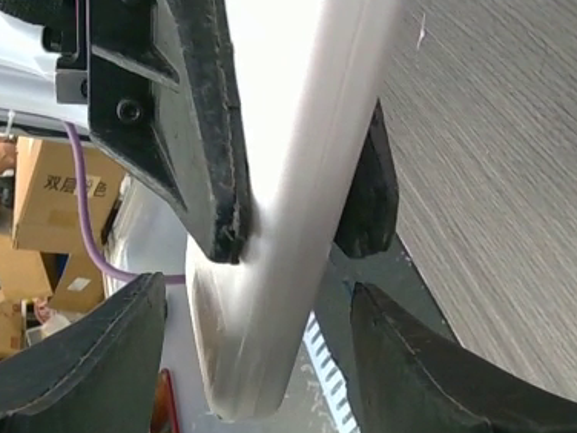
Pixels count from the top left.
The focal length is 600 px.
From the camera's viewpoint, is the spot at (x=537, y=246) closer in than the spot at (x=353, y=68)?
No
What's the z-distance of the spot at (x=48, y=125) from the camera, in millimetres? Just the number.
732
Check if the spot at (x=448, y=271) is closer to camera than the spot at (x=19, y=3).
No
